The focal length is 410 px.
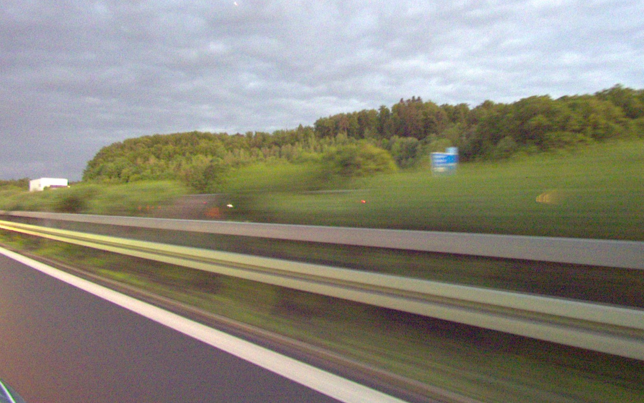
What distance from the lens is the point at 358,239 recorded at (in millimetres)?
4361

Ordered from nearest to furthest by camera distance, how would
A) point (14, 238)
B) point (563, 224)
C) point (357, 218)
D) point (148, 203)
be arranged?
point (563, 224)
point (357, 218)
point (148, 203)
point (14, 238)

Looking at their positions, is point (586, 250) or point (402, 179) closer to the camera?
point (586, 250)

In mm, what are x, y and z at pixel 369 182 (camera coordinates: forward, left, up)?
(5833, -678, 265)

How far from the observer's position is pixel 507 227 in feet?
11.1

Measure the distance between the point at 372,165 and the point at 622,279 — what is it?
7135 centimetres

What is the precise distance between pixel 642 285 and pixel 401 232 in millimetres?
2082

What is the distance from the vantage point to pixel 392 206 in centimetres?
443

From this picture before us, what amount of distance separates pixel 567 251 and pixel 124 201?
11.0 m

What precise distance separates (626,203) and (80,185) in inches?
744

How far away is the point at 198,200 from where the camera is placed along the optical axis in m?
11.4

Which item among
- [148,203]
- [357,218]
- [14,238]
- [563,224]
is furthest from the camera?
[14,238]

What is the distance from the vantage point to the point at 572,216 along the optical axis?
316 cm

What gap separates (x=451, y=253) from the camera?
375 centimetres

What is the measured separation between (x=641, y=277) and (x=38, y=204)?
1830cm

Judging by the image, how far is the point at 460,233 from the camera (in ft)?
12.3

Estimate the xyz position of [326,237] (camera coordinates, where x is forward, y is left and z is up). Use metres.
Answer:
(4.74, -0.06, -0.40)

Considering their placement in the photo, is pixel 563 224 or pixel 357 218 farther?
pixel 357 218

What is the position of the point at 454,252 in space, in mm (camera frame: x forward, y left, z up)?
(3661, -1199, -442)

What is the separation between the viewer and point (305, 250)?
26.5 feet

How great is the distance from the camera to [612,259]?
2797 mm

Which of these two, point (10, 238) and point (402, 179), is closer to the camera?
point (402, 179)

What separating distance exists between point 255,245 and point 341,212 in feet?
9.63
